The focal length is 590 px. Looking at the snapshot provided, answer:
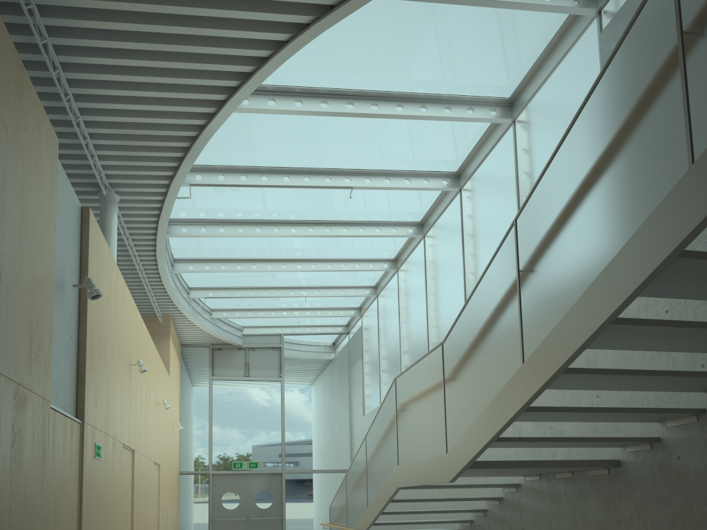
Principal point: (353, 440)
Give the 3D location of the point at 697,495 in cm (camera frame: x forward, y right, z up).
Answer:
(435, 256, -41)

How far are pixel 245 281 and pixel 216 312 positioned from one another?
2213 millimetres

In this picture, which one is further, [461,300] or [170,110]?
[461,300]

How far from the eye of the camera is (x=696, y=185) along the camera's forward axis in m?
2.36

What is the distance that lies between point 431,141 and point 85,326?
5.23 meters

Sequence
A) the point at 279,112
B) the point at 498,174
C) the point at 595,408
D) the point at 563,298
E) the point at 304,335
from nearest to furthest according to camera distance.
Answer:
the point at 563,298, the point at 595,408, the point at 279,112, the point at 498,174, the point at 304,335

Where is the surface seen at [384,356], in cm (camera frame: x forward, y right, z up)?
(1329, 70, 191)

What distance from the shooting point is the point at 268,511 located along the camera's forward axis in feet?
53.3

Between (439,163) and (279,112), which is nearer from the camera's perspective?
(279,112)

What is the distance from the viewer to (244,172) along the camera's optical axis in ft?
27.0

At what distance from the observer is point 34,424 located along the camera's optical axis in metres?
3.98

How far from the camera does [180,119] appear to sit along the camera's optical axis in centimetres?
618

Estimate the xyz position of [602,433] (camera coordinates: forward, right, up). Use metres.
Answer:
(5.47, 2.32, 0.06)

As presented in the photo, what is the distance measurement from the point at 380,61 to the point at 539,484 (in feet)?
16.1

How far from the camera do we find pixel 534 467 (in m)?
5.05

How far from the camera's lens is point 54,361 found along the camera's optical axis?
471 cm

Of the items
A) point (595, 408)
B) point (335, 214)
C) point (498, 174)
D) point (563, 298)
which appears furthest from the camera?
point (335, 214)

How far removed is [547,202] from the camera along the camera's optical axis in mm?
3503

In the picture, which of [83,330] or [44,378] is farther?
[83,330]

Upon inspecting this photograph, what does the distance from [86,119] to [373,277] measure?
7.85m

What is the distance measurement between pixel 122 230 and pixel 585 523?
23.8 feet

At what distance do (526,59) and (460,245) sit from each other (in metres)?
2.76

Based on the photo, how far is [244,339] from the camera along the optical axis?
54.3ft
